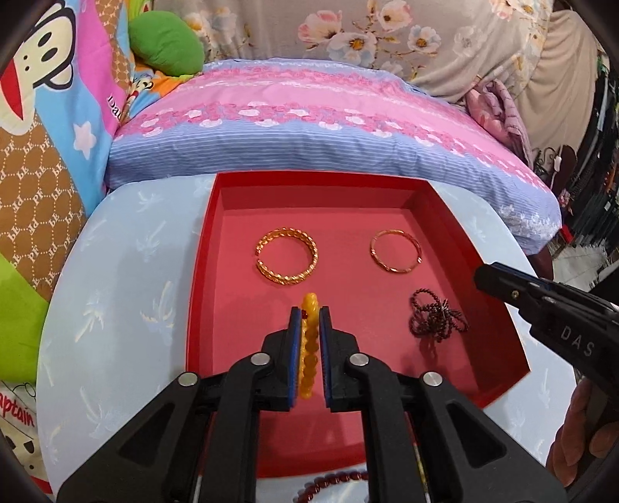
Input: Distance of the spot at (422,197) from camera < 10 centimetres?
Output: No.
Input: Distance of the spot at (361,276) from camera < 15 centimetres?
Output: No.
Input: Distance of the spot at (487,118) from camera < 50 centimetres?
Output: No.
Input: Distance of the spot at (428,176) from camera < 20 centimetres?
Output: No.
